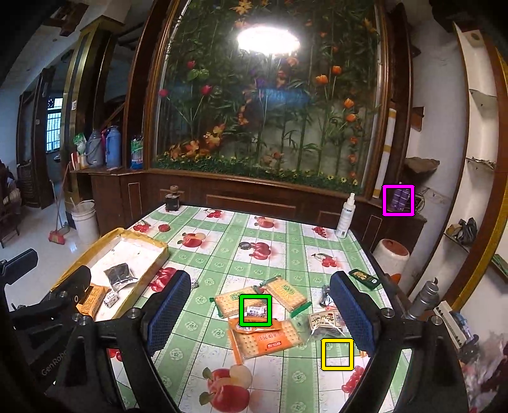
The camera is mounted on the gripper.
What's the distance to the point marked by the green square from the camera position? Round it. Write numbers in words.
thirty-four centimetres
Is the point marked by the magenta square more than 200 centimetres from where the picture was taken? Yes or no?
no
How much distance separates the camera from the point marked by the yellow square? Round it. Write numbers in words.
twenty-eight centimetres
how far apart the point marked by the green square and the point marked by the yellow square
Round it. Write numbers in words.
eighteen centimetres
